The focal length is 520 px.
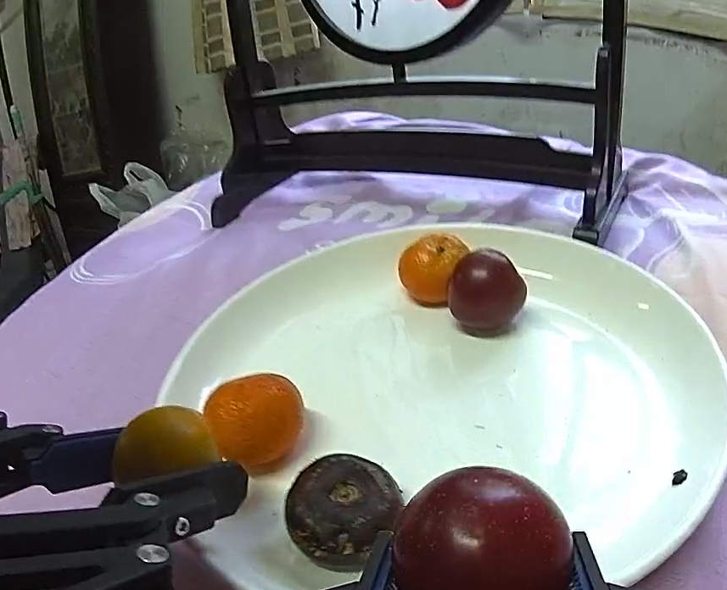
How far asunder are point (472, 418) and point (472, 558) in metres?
0.144

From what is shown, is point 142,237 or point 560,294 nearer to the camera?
point 560,294

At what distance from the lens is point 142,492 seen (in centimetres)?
12.4

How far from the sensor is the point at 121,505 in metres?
0.110

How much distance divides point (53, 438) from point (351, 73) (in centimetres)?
114.0

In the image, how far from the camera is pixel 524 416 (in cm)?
21.5

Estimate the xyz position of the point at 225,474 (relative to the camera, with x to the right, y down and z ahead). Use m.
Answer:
(-0.045, 0.052, 0.152)

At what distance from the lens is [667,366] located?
20.9cm

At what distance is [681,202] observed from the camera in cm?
37.1

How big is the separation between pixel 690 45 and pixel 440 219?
71.4 centimetres

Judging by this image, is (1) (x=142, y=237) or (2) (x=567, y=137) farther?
(2) (x=567, y=137)

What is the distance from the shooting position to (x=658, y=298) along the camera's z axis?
0.768ft

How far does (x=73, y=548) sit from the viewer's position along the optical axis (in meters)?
0.092

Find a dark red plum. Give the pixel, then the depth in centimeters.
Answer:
(482, 554), 8.0 centimeters

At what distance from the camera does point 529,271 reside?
0.963 feet

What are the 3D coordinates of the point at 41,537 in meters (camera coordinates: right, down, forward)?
(-0.073, 0.045, 0.088)

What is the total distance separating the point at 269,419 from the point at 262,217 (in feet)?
0.997

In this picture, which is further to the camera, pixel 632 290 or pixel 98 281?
pixel 98 281
